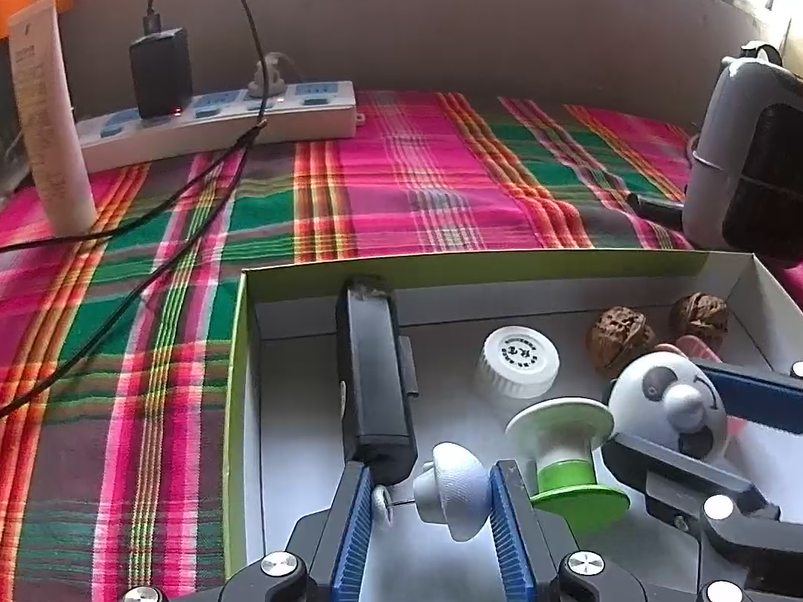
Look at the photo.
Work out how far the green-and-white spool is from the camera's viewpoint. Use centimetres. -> The camera is 12.4 centimeters from the green-and-white spool.
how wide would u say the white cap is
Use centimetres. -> The white cap: about 2.8 centimeters.
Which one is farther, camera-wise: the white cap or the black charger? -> That would be the black charger.
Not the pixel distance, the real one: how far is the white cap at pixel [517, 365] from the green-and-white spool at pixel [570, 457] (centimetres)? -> Roughly 3.8 centimeters in a straight line.
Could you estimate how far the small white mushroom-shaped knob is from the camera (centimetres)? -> Estimated at 10.5 centimeters.
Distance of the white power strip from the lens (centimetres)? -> 27.2 centimeters or so.
